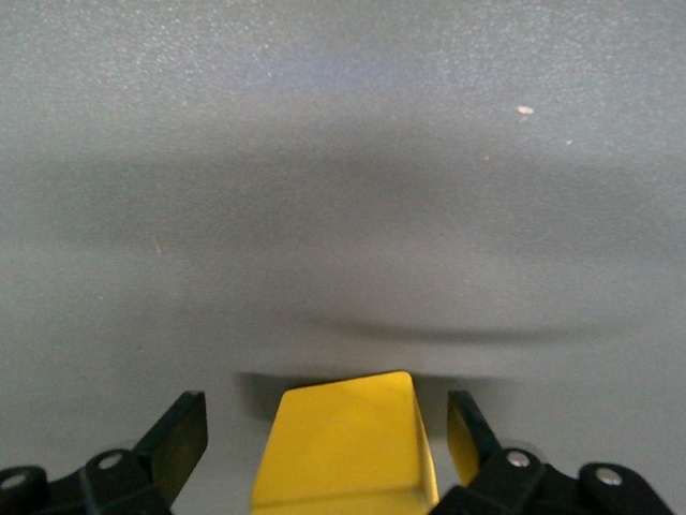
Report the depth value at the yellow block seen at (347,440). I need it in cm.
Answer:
about 12.7 cm
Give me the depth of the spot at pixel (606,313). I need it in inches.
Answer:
about 5.6 in
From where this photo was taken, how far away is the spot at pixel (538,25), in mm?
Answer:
about 116 mm
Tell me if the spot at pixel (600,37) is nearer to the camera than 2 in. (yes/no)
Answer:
no
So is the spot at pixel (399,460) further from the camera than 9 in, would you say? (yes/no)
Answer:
no
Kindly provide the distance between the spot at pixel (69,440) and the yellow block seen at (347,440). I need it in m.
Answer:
about 0.130 m
